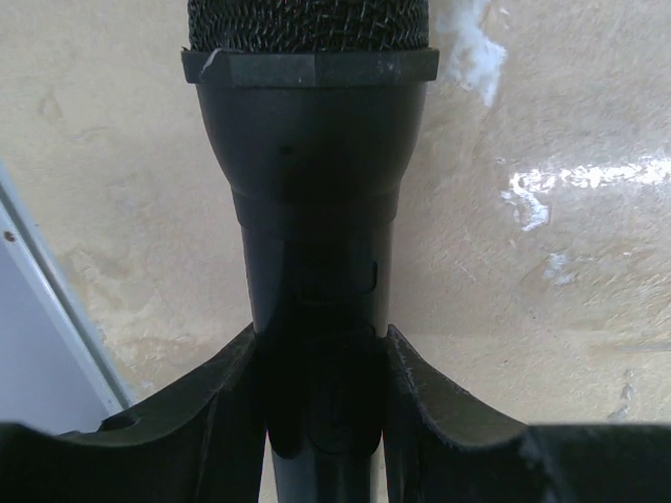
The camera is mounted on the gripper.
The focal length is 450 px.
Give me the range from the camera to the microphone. 7.2 cm
